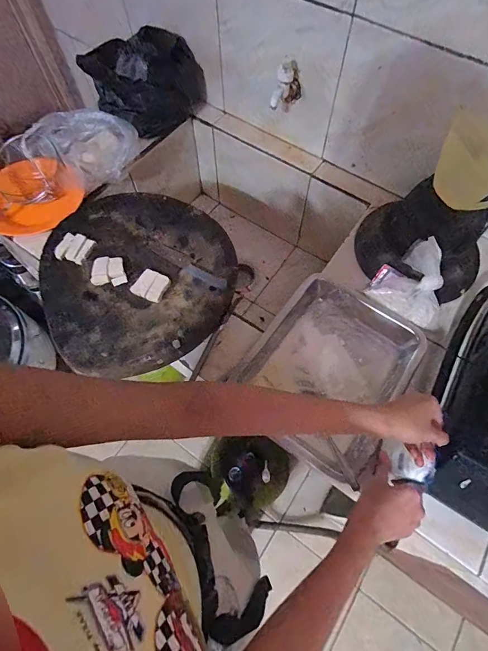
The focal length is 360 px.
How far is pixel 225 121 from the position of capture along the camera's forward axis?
0.915m

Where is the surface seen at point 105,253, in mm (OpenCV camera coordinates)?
(-255, -135, 672)

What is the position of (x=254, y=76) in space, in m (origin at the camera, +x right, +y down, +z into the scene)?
(0.025, -0.567, 0.789)

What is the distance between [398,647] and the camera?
43.24 inches

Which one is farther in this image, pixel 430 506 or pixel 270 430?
pixel 430 506

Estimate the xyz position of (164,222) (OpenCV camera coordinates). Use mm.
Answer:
(-158, -207, 717)

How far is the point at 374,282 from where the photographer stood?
0.674 metres

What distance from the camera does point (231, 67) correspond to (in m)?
0.804

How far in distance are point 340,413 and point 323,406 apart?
0.022 meters

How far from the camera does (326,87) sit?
28.09 inches

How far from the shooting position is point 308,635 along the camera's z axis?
14.65 inches

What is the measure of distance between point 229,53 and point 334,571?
3.193 feet

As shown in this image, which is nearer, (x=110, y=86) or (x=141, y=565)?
(x=141, y=565)

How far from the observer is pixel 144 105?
822 millimetres

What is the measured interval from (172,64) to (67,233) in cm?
47.4

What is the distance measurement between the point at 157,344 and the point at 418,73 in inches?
25.58

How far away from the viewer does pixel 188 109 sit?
889mm

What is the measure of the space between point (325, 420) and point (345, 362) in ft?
0.825

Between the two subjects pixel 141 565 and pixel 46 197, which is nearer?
pixel 141 565

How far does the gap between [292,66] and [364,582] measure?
1433 mm

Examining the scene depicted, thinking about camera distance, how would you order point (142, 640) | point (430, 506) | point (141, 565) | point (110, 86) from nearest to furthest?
1. point (142, 640)
2. point (141, 565)
3. point (430, 506)
4. point (110, 86)

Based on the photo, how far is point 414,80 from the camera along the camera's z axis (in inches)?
23.94

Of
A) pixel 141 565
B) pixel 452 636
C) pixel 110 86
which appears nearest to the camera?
pixel 141 565
